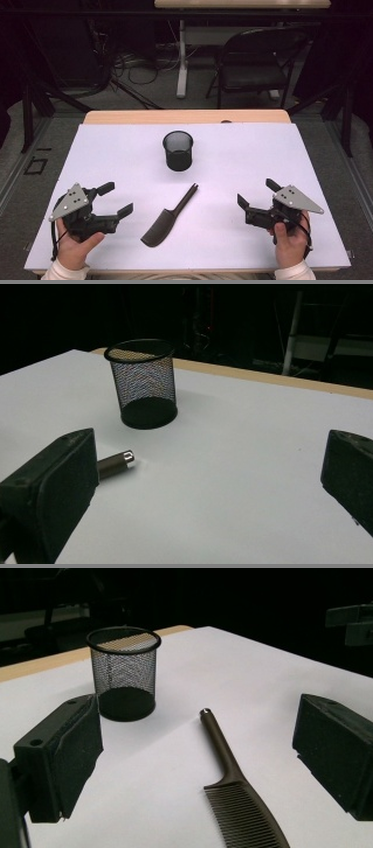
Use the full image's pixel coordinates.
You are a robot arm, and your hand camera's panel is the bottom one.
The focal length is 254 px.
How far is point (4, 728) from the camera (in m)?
0.30
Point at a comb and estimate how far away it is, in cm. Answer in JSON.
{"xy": [235, 784], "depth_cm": 24.9}
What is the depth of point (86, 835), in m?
0.20
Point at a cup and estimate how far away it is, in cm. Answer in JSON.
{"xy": [124, 673], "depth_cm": 29.3}
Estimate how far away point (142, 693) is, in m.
0.32
